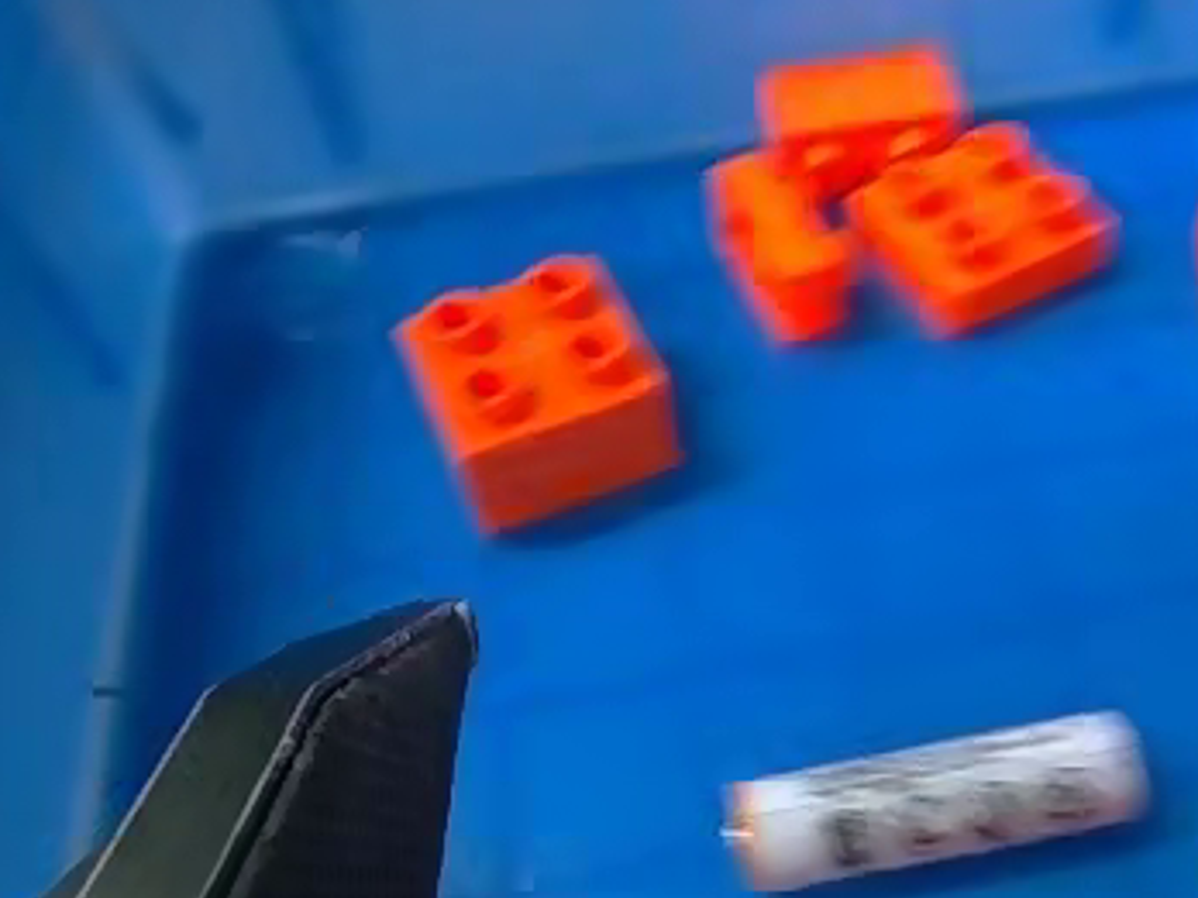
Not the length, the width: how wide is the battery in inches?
0.6 in

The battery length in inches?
2.1 in

